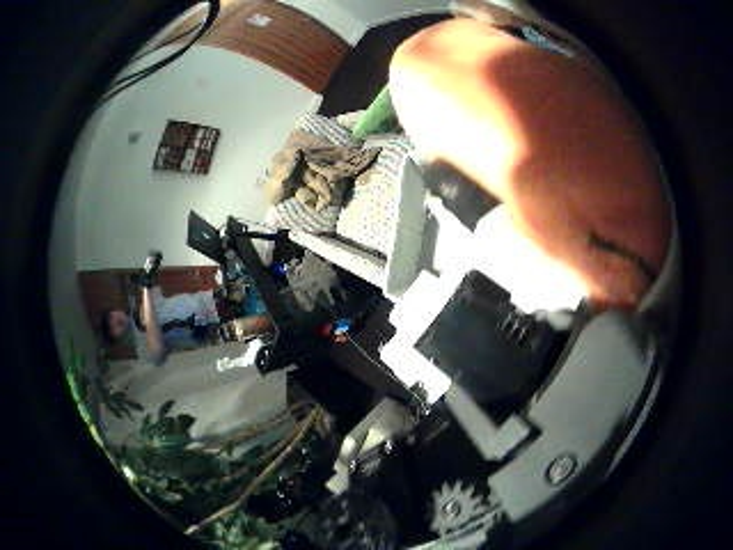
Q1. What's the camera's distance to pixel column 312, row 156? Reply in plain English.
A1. Pixel column 312, row 156 sits 687 mm from the camera.

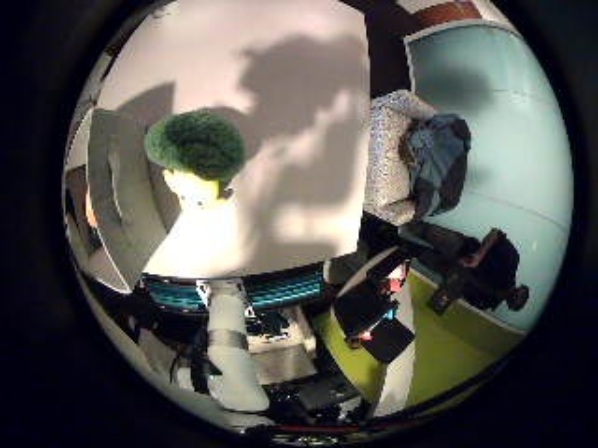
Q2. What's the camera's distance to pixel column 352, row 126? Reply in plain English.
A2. Pixel column 352, row 126 sits 300 mm from the camera.

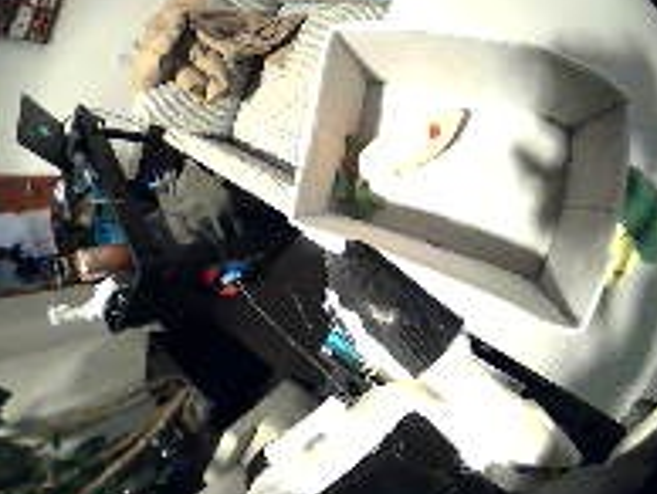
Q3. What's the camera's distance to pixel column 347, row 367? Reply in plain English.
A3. Pixel column 347, row 367 sits 537 mm from the camera.

